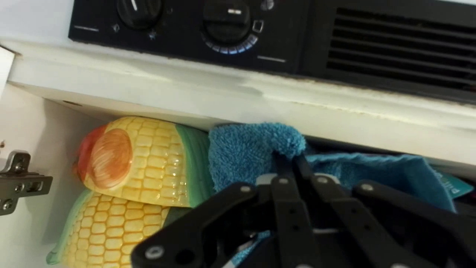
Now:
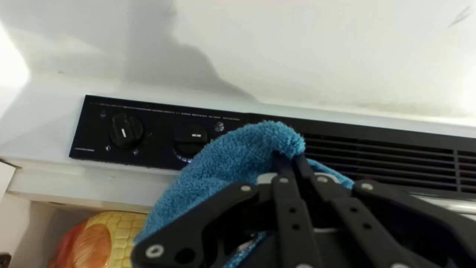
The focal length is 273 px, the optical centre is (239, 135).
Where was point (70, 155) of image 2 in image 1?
[70, 36]
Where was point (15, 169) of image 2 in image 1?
[14, 55]
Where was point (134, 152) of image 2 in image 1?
[150, 36]
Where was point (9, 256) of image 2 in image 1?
[28, 155]
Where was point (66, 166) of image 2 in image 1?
[69, 54]
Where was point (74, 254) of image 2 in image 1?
[93, 158]
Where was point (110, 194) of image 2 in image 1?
[126, 92]
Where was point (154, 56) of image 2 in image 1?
out of view
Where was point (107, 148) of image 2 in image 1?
[115, 28]
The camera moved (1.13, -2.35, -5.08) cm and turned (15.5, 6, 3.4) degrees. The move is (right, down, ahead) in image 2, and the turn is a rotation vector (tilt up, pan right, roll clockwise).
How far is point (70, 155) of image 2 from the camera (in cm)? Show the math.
Match in image 1: (70, 36)
Lens distortion: small
With the camera's turn undone = (70, 36) rotated by (-15.5, -6, -3.4) degrees = (35, 121)
Parallax in x = 35 - 70 = -35 px
Pixels from centre = 35 - 239 = -204 px
Depth = (focal length * move right - pixels from centre * move ahead) / parallax = (273 * 1.13 - (-204) * (-5.08)) / (-35) = (308.49 - 1036.32) / (-35) = -727.83 / (-35) = 20.8 cm
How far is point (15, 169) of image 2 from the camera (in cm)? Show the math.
Match in image 1: (14, 55)
Lens distortion: small
With the camera's turn undone = (14, 55) rotated by (-15.5, -6, -3.4) degrees = (-31, 142)
Parallax in x = -31 - 15 = -46 px
Pixels from centre = -31 - 239 = -270 px
Depth = (focal length * move right - pixels from centre * move ahead) / parallax = (273 * 1.13 - (-270) * (-5.08)) / (-46) = (308.49 - 1371.6) / (-46) = -1063.11 / (-46) = 23.1 cm
